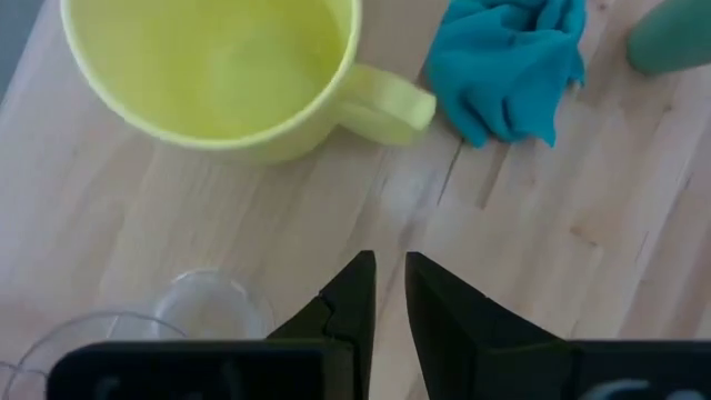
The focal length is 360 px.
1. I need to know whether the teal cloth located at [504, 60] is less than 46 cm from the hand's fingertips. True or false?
True.
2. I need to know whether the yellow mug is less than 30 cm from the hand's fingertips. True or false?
True.
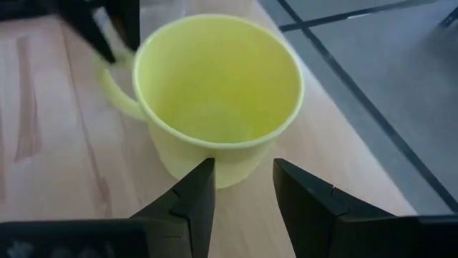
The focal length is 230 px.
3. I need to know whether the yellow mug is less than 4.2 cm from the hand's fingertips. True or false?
False.
